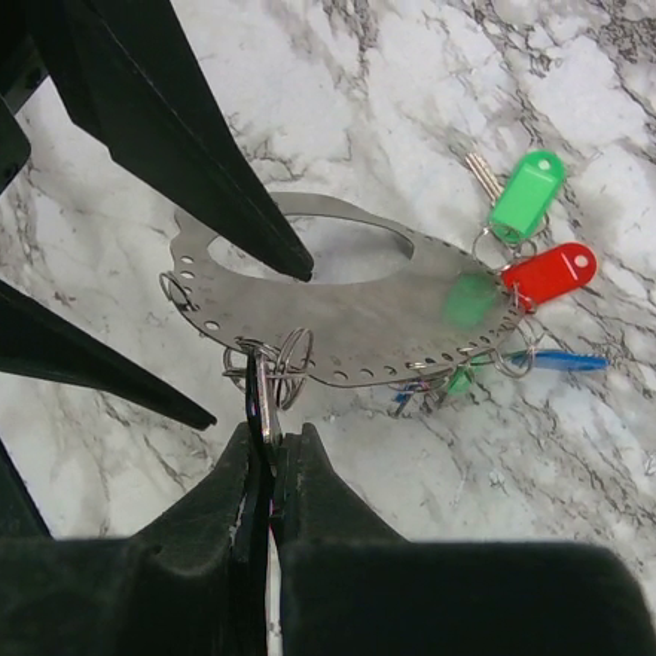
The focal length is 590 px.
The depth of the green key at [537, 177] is 27.4cm.
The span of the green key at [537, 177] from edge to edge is 2.2cm.
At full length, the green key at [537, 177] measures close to 4.8cm.
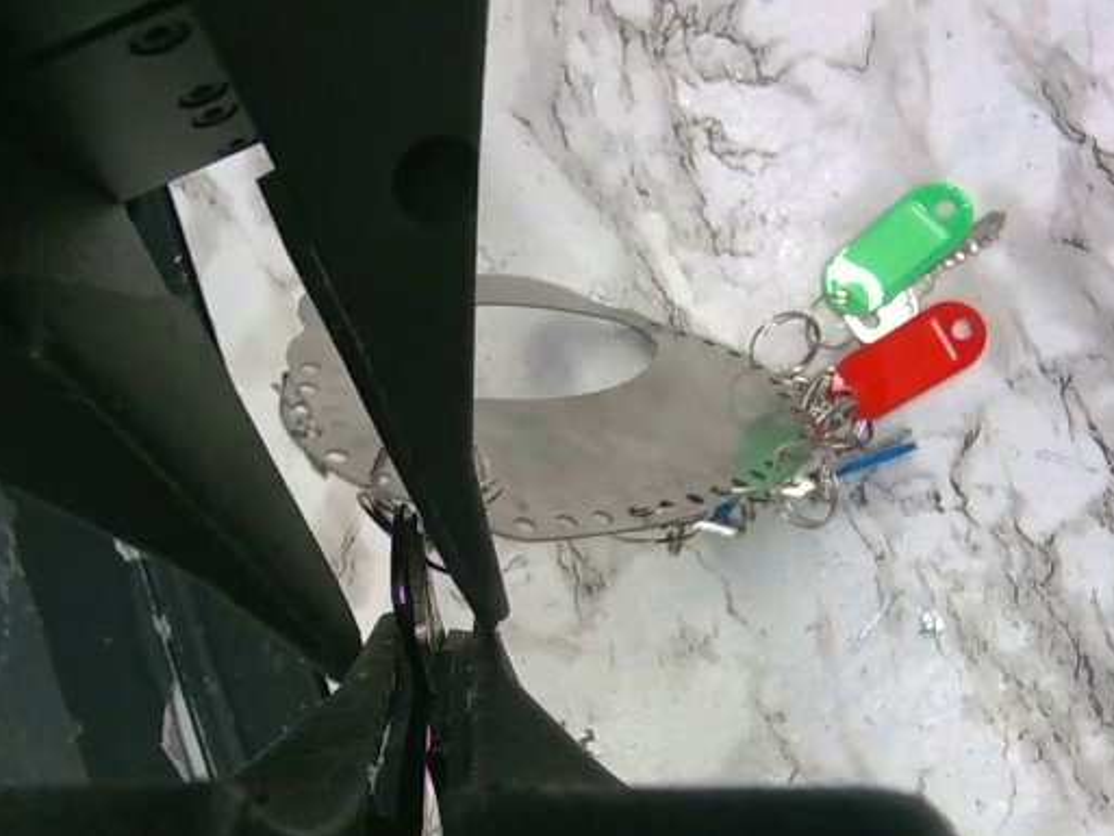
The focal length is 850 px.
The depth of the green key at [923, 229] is 25.8cm.
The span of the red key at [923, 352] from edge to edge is 2.1cm.
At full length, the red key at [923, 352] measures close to 4.4cm.
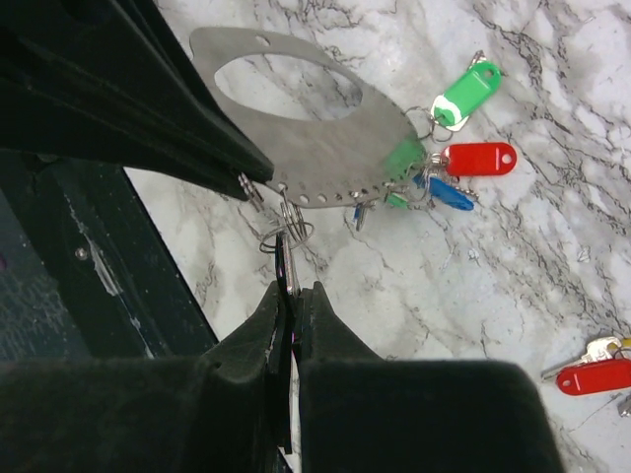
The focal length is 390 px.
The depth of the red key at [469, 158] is 25.3cm.
